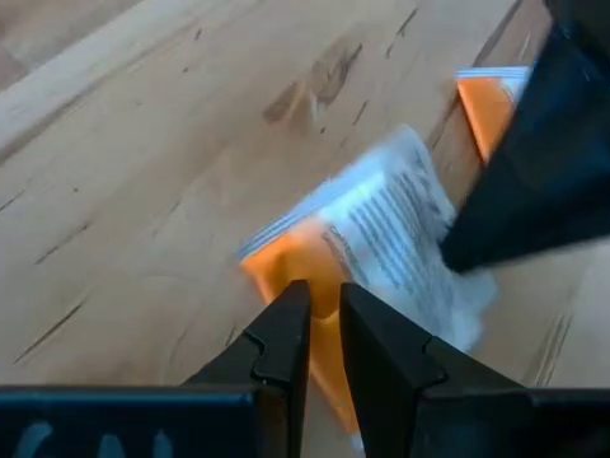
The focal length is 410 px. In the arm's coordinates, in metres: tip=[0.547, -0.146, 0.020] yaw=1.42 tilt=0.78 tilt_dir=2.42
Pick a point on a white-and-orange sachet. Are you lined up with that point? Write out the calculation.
White-and-orange sachet: at (372, 260)
Spot straight below the gripper: (325, 305)
Error right in the image ≈ 0.013 m
Error up in the image ≈ 0.013 m
Image right, in the arm's axes = (cos(yaw), sin(yaw)) = (cos(1.42), sin(1.42)) = (0.150, 0.989)
Image up, in the arm's axes = (-sin(yaw), cos(yaw)) = (-0.989, 0.150)
Move = error right · image right + error up · image up = 0.013 · (0.150, 0.989) + 0.013 · (-0.989, 0.150) = (-0.011, 0.015) m
Target = tip + move = (0.547, -0.146) + (-0.011, 0.015) = (0.536, -0.131) m
Distance to move = √((-0.011)² + 0.015²) = 0.019 m
Lined up (within 0.02 m)? 0.019 < 0.02, so yes
